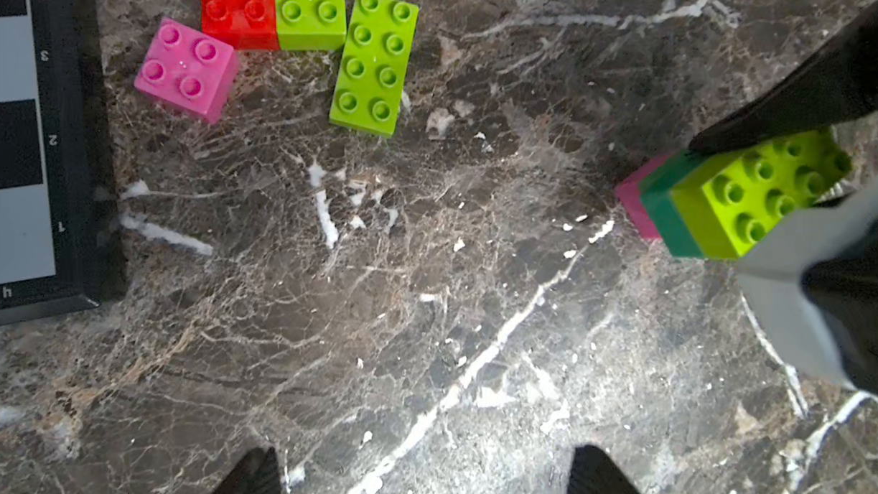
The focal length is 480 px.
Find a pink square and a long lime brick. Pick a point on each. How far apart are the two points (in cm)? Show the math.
Pink square: at (184, 68), depth ≈ 20.8 cm
Long lime brick: at (372, 93), depth ≈ 23.3 cm
Offset in the image plane ≈ 7.9 cm
Depth offset = 23.3 - 20.8 = 2.5 cm
Distance = √(offset in the image plane² + depth offset²) = √(7.9² + 2.5²) = 8.3 cm
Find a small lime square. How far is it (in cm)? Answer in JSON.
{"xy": [309, 6], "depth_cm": 22.2}
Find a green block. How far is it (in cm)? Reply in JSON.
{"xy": [739, 201], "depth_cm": 18.4}
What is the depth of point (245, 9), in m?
0.21
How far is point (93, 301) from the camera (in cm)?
18.5
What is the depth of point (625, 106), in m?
0.27
